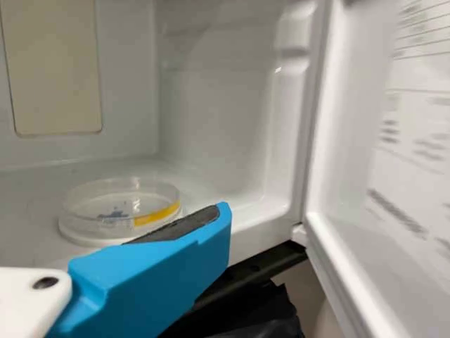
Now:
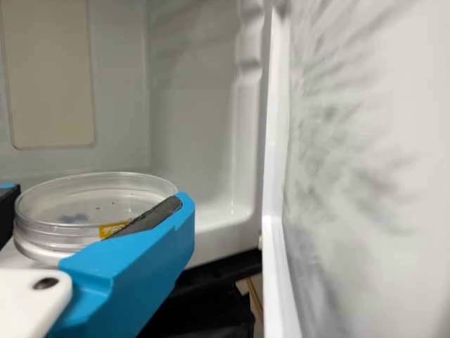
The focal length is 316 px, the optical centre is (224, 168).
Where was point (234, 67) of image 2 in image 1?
[272, 55]
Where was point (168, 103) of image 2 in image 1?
[183, 89]
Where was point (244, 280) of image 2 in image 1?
[280, 274]
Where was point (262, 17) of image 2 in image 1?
[313, 1]
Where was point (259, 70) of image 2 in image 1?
[306, 59]
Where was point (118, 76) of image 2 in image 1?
[126, 58]
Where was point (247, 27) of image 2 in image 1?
[292, 11]
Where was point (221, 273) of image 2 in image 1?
[260, 268]
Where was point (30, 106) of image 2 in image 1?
[33, 89]
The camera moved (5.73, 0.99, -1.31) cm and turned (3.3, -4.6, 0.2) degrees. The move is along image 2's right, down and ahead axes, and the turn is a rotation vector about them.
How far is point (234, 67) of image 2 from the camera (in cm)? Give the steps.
Match in image 1: (272, 55)
Lens distortion: small
Corrected for the turn = (272, 55) rotated by (-3.3, 4.6, -0.2) degrees = (297, 73)
Shift in x = 297 - 234 = 63 px
Pixels from centre = 297 - 224 = 73 px
Depth = (focal length * move right - pixels from centre * move ahead) / shift = (316 * 5.73 - 73 * (-1.31)) / 63 = (1810.68 - (-95.63)) / 63 = 1906.31 / 63 = 30.3 cm
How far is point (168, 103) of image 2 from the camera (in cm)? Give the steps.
Match in image 1: (183, 89)
Lens distortion: small
Corrected for the turn = (183, 89) rotated by (-3.3, 4.6, -0.2) degrees = (209, 109)
Shift in x = 209 - 168 = 41 px
Pixels from centre = 209 - 224 = -15 px
Depth = (focal length * move right - pixels from centre * move ahead) / shift = (316 * 5.73 - (-15) * (-1.31)) / 41 = (1810.68 - 19.65) / 41 = 1791.03 / 41 = 43.7 cm
